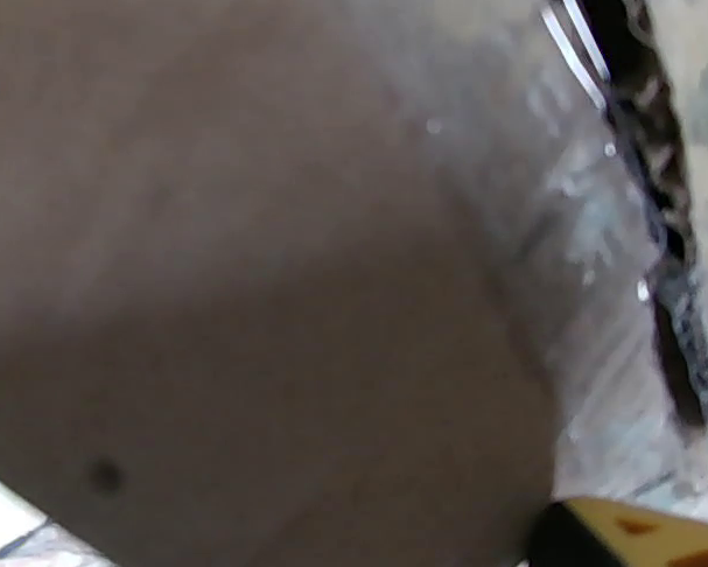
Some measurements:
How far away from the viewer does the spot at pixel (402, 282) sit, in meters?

0.072 m

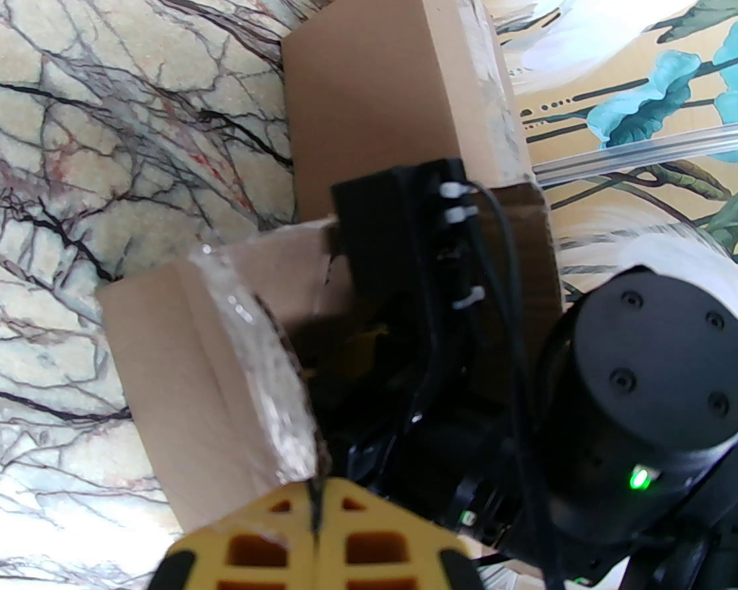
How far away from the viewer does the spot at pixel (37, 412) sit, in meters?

0.206 m

